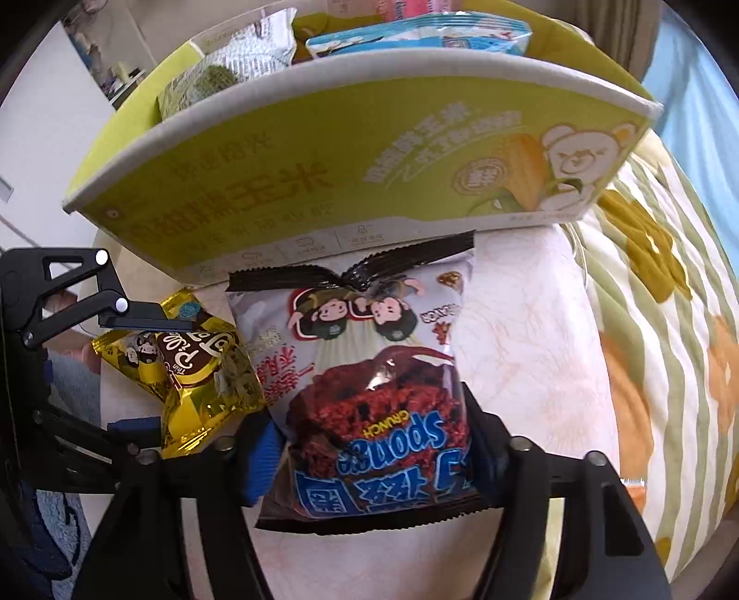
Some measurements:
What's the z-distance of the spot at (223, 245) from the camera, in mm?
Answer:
roughly 123 mm
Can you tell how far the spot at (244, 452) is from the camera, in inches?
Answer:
roughly 2.9 in
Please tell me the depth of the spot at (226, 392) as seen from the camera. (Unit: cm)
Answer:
roughly 11.8 cm
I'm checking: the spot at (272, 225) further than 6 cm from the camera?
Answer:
yes
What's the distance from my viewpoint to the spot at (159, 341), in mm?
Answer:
roughly 102 mm
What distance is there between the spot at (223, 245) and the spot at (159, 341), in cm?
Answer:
roughly 5.6 cm
